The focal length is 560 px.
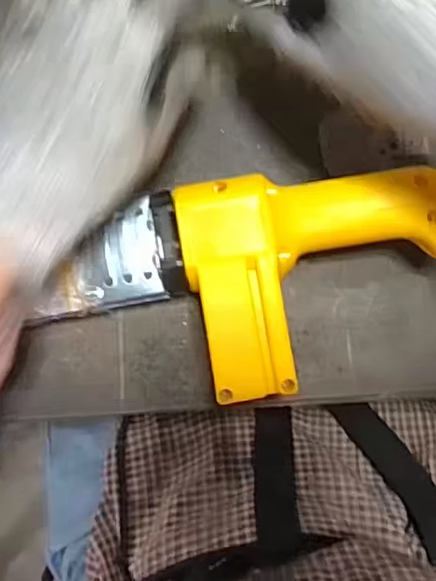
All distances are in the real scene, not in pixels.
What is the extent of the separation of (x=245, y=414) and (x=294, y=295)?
0.612 ft

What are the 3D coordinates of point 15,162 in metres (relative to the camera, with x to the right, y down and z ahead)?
(-0.086, -0.055, 0.231)

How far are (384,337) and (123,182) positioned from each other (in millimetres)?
187

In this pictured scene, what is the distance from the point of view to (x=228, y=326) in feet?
0.955

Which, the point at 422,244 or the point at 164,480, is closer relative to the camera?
the point at 422,244

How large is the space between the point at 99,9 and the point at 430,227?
0.655ft

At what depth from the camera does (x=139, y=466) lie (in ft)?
1.612

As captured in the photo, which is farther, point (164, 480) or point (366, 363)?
point (164, 480)

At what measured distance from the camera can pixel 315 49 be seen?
240 mm

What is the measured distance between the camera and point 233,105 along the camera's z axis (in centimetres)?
34.8

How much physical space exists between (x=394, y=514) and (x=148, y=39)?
0.401 metres

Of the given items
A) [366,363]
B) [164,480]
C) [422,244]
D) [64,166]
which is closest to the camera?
[64,166]

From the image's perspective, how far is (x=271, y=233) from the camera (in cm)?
28.7

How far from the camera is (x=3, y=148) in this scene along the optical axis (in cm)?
23.1

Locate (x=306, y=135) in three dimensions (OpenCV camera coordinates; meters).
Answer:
(0.056, -0.100, 0.349)

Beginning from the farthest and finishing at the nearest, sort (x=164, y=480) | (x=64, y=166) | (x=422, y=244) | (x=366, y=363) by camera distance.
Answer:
(x=164, y=480)
(x=366, y=363)
(x=422, y=244)
(x=64, y=166)

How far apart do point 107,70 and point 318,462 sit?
1.185ft

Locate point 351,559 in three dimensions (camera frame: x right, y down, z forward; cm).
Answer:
(7.9, 15.8, 35.0)

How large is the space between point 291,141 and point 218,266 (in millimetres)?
113

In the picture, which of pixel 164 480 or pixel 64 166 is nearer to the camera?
pixel 64 166

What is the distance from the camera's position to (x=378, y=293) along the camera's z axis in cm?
34.6

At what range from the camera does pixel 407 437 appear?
511 millimetres

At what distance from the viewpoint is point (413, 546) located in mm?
454
